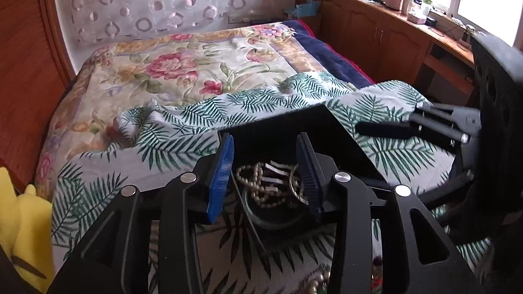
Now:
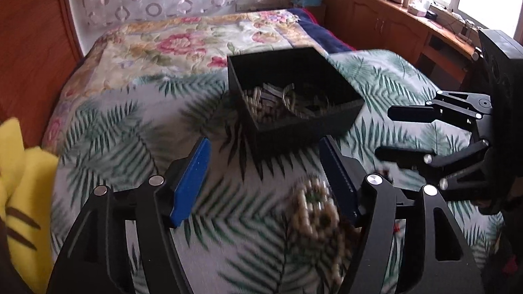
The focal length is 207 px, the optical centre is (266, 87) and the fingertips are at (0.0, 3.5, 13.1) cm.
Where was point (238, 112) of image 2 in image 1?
[237, 198]
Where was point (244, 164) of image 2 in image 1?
[249, 261]
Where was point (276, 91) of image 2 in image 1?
[281, 171]
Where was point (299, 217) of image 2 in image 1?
out of view
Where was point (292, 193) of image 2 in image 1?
[303, 286]
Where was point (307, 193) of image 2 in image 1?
[319, 287]
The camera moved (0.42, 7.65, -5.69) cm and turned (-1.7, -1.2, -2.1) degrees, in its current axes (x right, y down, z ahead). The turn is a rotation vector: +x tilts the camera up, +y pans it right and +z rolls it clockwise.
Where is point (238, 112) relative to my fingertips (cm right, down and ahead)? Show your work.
Same point in image 1: (237, 198)
Lens distortion: too large to triangulate
Estimated depth ≈ 24.8 cm
Right of the camera = (x - centre x) * depth / focal length = (238 - 266) * 24.8 / 207 = -3.4 cm
Down from the camera = (y - centre y) * depth / focal length = (112 - 87) * 24.8 / 207 = 3.0 cm
From the fingertips = (right, down, depth) - fingertips = (-3.4, 3.0, 24.8) - (0.0, 3.5, 13.1) = (-3.4, -0.5, 11.7) cm
If I closed now, would that point be between the fingertips? no
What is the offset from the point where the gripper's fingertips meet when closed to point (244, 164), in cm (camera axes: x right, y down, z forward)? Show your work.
Same point in image 1: (249, 261)
Lens distortion: too large to triangulate
Estimated depth ≈ 20.2 cm
Right of the camera ≈ -2.3 cm
Down from the camera ≈ 8.0 cm
From the fingertips = (right, down, depth) - fingertips = (-2.3, 8.0, 20.2) - (0.0, 3.5, 13.1) = (-2.3, 4.5, 7.1) cm
If I closed now, would that point be between the fingertips? no
